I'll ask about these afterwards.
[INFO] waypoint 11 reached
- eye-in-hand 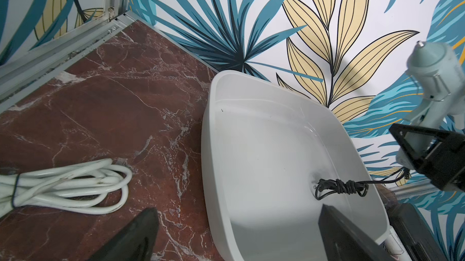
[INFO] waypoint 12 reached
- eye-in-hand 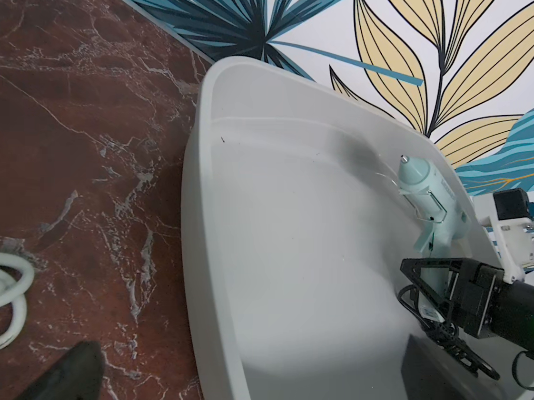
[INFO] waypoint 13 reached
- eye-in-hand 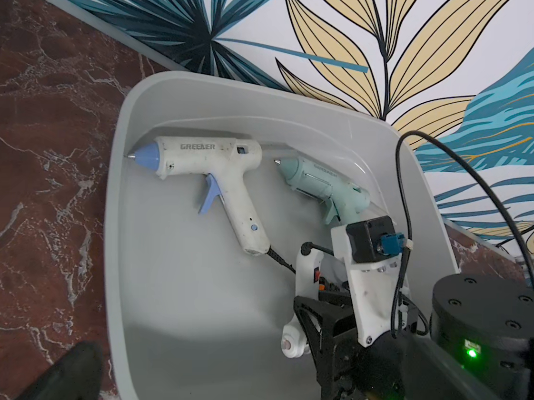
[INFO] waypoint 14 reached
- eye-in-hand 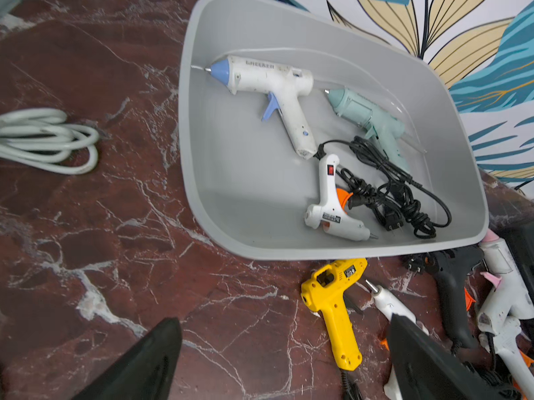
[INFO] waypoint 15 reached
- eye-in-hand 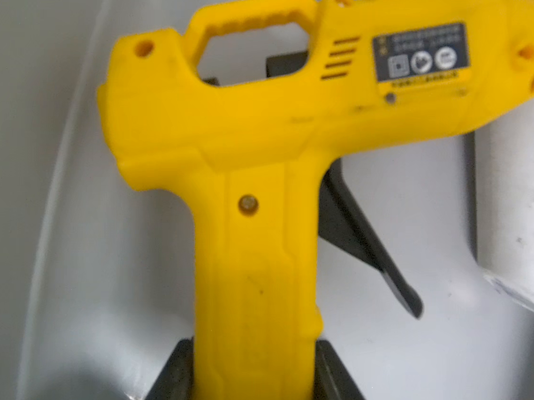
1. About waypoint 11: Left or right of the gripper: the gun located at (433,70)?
Right.
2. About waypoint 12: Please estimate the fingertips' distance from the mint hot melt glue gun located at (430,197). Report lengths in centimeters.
37.3 cm.
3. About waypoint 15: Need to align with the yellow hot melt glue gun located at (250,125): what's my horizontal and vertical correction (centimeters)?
0.0 cm left; 6.6 cm up.
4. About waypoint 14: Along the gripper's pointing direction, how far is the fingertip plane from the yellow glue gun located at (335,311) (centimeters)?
13.2 cm.
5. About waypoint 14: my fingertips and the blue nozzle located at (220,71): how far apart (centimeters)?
31.9 cm.
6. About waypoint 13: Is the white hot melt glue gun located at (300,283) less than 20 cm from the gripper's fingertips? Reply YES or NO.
NO.
